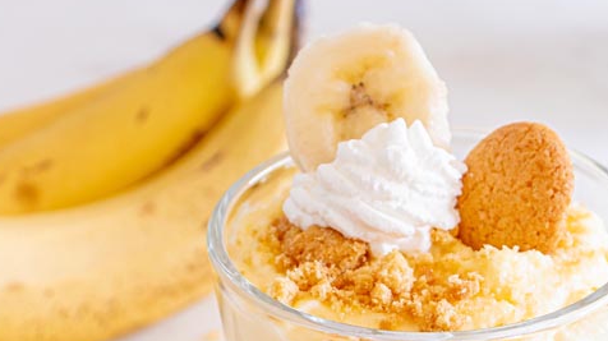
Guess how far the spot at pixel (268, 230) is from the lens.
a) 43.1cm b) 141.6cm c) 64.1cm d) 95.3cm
a
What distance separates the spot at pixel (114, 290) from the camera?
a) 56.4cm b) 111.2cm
a
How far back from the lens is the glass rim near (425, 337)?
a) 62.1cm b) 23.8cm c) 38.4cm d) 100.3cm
c
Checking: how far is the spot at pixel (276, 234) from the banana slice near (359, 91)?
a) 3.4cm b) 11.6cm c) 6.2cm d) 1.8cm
a
